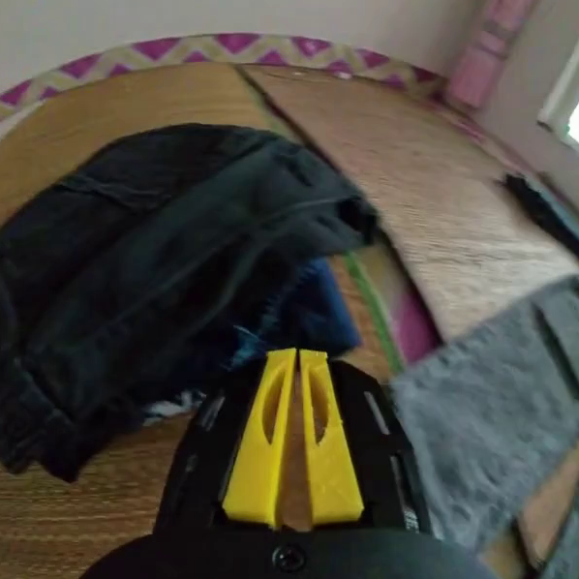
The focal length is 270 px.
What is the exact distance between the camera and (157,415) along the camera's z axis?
0.171 m

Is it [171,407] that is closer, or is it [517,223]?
[171,407]

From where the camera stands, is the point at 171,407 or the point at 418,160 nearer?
the point at 171,407

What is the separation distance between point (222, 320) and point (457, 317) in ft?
0.886

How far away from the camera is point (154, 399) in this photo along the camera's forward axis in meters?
0.169

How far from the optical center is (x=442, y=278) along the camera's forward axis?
0.331 m

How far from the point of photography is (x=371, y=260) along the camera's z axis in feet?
1.075

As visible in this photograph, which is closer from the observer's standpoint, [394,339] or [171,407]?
[171,407]

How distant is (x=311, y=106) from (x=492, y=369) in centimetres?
81.1

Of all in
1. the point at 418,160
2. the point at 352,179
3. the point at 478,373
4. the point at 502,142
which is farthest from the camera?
the point at 502,142

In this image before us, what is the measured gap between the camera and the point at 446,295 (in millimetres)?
312

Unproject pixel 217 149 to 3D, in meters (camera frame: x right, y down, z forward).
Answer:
(-0.078, -0.155, 0.280)

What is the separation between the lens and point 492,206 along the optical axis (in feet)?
1.799

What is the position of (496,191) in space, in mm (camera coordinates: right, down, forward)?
(581, -316, 639)

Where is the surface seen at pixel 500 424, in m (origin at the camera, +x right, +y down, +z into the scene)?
(0.229, 0.134, 0.215)

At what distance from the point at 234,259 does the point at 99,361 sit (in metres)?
0.107

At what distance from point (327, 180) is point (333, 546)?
0.299 metres

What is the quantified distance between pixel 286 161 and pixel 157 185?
0.129m

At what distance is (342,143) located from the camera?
555mm

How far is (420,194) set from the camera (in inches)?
18.69

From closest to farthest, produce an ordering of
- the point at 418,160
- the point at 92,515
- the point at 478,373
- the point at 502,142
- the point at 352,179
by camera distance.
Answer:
the point at 92,515 < the point at 478,373 < the point at 352,179 < the point at 418,160 < the point at 502,142

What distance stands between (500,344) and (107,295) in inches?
15.98

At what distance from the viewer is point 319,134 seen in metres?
0.571
